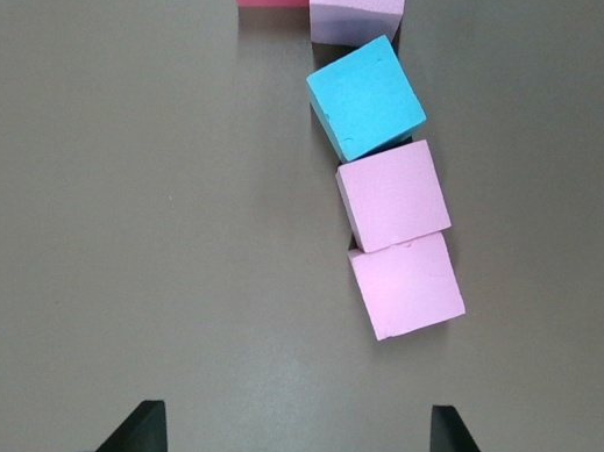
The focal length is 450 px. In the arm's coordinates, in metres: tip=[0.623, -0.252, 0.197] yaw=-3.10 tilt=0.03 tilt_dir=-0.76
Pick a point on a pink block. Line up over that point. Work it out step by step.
Pink block: pixel (407, 282)
Where the gripper would land: (319, 317)
Offset right in the picture ≈ 0.061 m
Offset up in the picture ≈ 0.034 m
Picture right, in the arm's axes = (cos(yaw), sin(yaw)) = (cos(-3.10), sin(-3.10)) = (-0.999, -0.042)
Picture up, in the arm's axes = (-sin(yaw), cos(yaw)) = (0.042, -0.999)
Move = offset right * picture right + offset up * picture up = 0.061 * (-0.999, -0.042) + 0.034 * (0.042, -0.999) = (-0.060, -0.037) m
New position = tip + move = (0.623, -0.252) + (-0.060, -0.037) = (0.563, -0.289) m
Length of the move = sqrt((-0.060)^2 + (-0.037)^2) = 0.070 m
Lined up already (within 0.02 m)? 0.070 >= 0.02, so no
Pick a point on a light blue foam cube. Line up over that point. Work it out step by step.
Light blue foam cube: pixel (363, 99)
Where the gripper would land: (319, 317)
Offset right in the picture ≈ 0.035 m
Offset up in the picture ≈ 0.156 m
Picture right, in the arm's axes = (cos(yaw), sin(yaw)) = (cos(-3.10), sin(-3.10)) = (-0.999, -0.042)
Picture up, in the arm's axes = (-sin(yaw), cos(yaw)) = (0.042, -0.999)
Move = offset right * picture right + offset up * picture up = 0.035 * (-0.999, -0.042) + 0.156 * (0.042, -0.999) = (-0.028, -0.157) m
New position = tip + move = (0.623, -0.252) + (-0.028, -0.157) = (0.595, -0.409) m
Length of the move = sqrt((-0.028)^2 + (-0.157)^2) = 0.159 m
Lined up already (within 0.02 m)? 0.159 >= 0.02, so no
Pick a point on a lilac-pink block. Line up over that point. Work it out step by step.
Lilac-pink block: pixel (355, 8)
Where the gripper would land: (319, 317)
Offset right in the picture ≈ 0.030 m
Offset up in the picture ≈ 0.211 m
Picture right, in the arm's axes = (cos(yaw), sin(yaw)) = (cos(-3.10), sin(-3.10)) = (-0.999, -0.042)
Picture up, in the arm's axes = (-sin(yaw), cos(yaw)) = (0.042, -0.999)
Move = offset right * picture right + offset up * picture up = 0.030 * (-0.999, -0.042) + 0.211 * (0.042, -0.999) = (-0.021, -0.212) m
New position = tip + move = (0.623, -0.252) + (-0.021, -0.212) = (0.602, -0.464) m
Length of the move = sqrt((-0.021)^2 + (-0.212)^2) = 0.213 m
Lined up already (within 0.02 m)? 0.213 >= 0.02, so no
